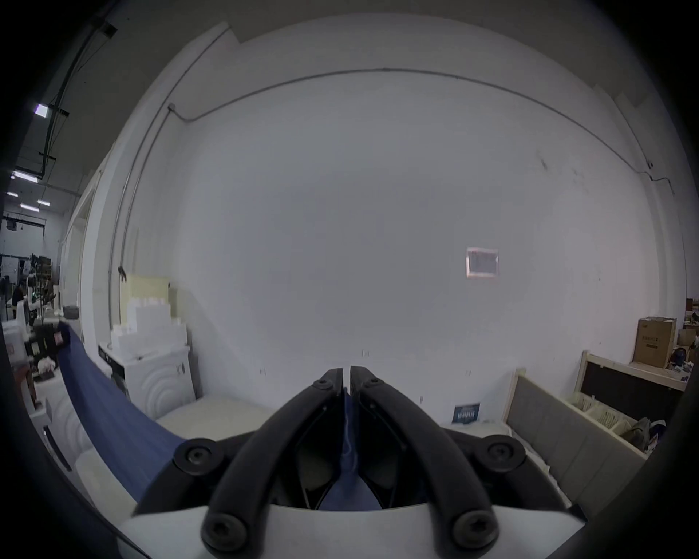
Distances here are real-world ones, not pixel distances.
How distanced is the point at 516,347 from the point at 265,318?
158.1cm

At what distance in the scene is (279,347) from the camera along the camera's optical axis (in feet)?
3.831

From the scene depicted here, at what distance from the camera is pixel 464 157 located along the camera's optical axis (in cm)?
108.0

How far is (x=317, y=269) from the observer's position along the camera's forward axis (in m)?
1.164

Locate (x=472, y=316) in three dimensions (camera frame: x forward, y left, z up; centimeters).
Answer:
(103.3, -69.5, -20.7)

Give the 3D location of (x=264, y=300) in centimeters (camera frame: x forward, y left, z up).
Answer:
(120.1, 52.7, -12.6)

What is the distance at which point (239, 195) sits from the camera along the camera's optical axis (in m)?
1.271

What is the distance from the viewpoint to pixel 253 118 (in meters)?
1.311

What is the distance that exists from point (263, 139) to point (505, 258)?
188.8cm

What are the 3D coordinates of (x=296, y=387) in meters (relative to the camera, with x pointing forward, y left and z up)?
(1.134, 0.329, -0.661)

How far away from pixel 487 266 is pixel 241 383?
1742 millimetres

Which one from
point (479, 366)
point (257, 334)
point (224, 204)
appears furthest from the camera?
point (224, 204)

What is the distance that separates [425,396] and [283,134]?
202.1 centimetres

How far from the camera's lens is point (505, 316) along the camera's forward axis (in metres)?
1.001

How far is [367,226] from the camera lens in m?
1.139

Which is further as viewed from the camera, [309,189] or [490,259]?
[309,189]

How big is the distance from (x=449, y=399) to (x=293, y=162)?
1.815m

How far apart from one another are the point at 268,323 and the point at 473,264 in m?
1.263

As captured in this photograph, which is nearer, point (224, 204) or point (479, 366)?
point (479, 366)

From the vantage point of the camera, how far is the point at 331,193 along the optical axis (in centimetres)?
117.8

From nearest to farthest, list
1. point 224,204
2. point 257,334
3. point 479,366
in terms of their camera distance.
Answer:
point 479,366 < point 257,334 < point 224,204

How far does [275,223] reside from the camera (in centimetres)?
121.8

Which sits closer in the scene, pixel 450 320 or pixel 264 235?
pixel 450 320
